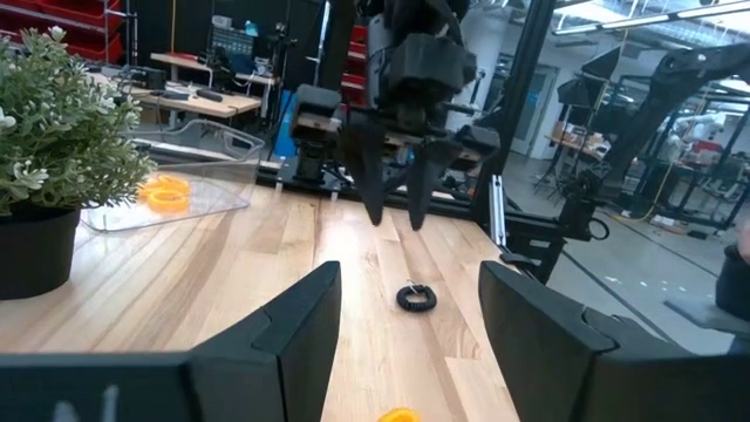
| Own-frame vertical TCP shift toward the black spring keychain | down |
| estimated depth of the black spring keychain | 47.9 centimetres |
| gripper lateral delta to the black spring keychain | right 3.6 centimetres |
